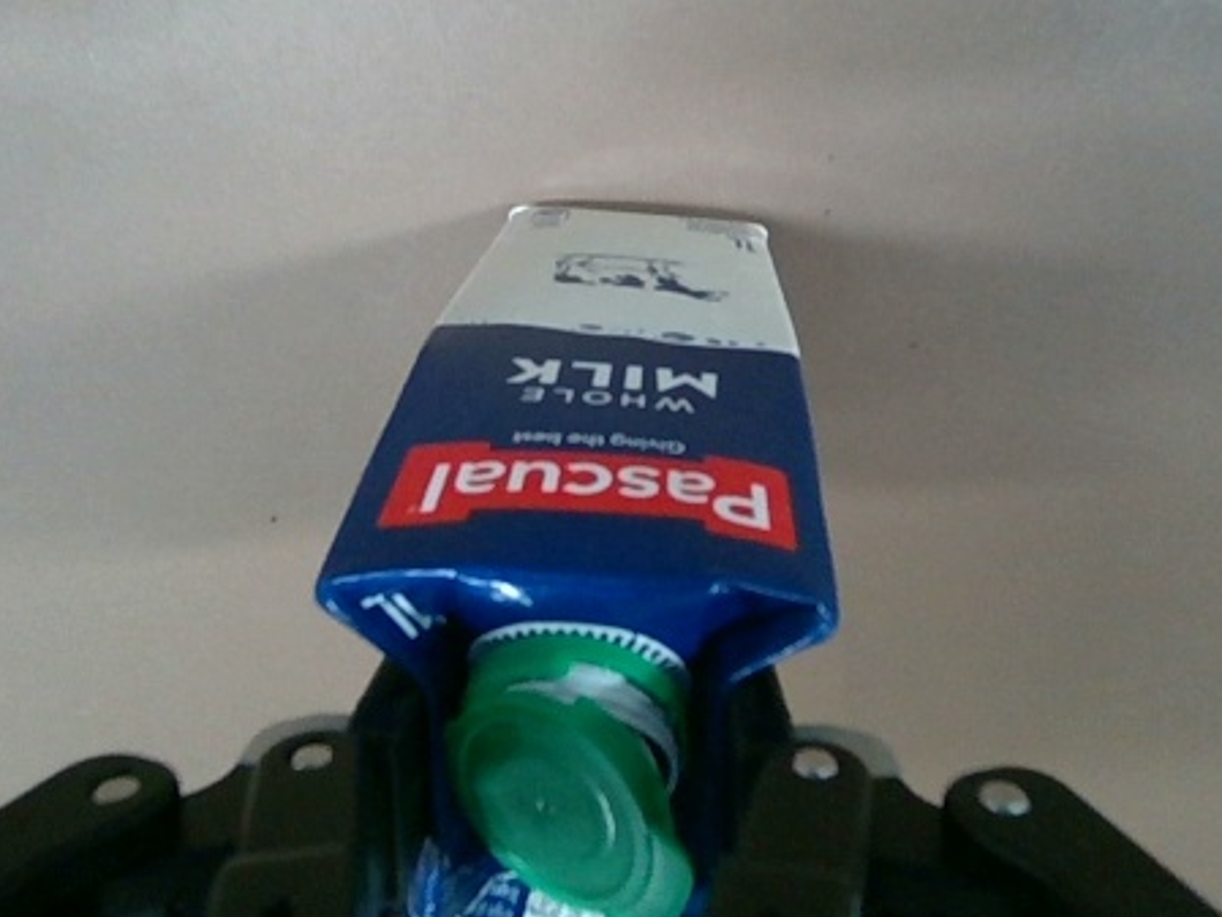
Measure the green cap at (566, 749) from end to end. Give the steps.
Physical span: about 3.3 cm
Edge pixels: (560, 632), (575, 904)
Span in the image = sqrt((575 - 560)^2 + (904 - 632)^2) = 272 px
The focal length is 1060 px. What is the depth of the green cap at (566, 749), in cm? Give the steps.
Depth = focal length * physical span / span in the image = 1060 * 3.3 / 272 = 12.9 cm
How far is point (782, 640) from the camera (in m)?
0.135
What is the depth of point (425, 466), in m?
0.155
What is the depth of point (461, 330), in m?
0.202
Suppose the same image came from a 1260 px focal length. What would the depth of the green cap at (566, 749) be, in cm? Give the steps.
Depth = focal length * physical span / span in the image = 1260 * 3.3 / 272 = 15.3 cm
